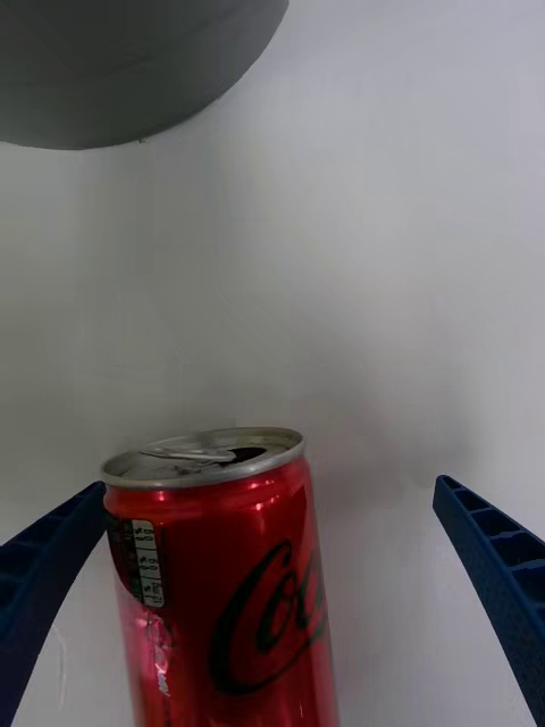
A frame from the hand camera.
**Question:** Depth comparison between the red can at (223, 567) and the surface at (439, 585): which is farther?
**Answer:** surface at (439, 585)

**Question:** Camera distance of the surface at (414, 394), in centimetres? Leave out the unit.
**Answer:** 14.9

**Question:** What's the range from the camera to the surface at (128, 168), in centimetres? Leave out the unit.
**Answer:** 13.9

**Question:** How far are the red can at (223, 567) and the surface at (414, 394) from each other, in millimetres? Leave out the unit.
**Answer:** 88

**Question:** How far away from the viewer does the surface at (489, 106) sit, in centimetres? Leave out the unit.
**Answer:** 14.9

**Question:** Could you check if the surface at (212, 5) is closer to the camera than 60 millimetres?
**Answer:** No

